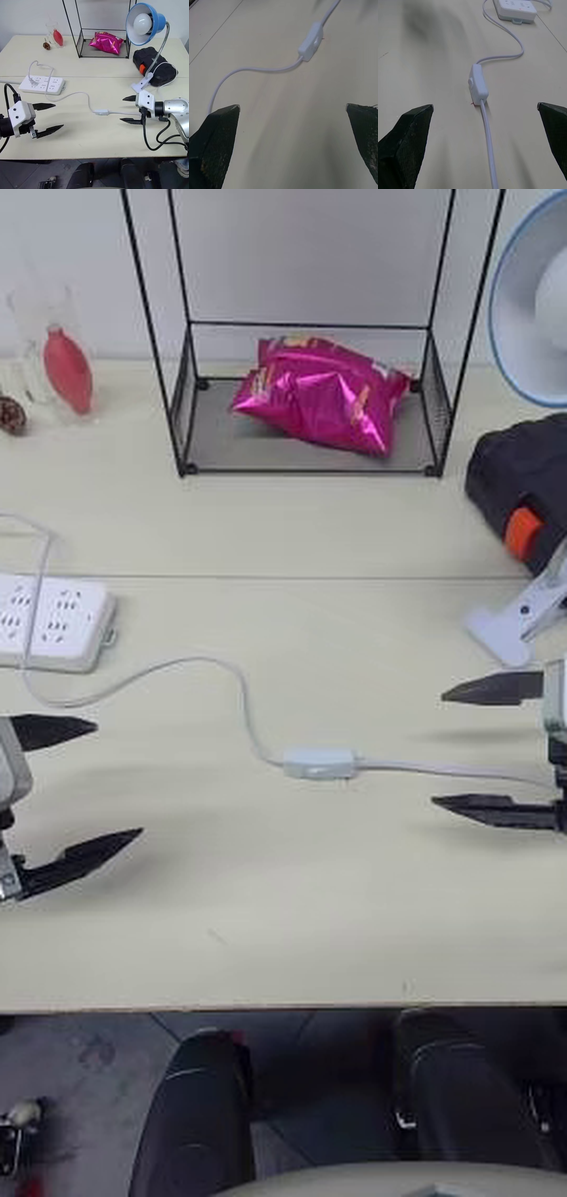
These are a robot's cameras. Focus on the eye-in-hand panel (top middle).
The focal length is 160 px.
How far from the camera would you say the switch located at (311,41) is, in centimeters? 21.4 centimeters.
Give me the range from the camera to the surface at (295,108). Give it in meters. The surface at (295,108) sits about 0.199 meters away.
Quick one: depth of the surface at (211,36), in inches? 13.4 inches.
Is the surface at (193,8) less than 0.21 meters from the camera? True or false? False
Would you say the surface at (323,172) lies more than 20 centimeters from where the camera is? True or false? False
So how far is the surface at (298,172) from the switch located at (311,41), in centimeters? Best guess: 16.6 centimeters.
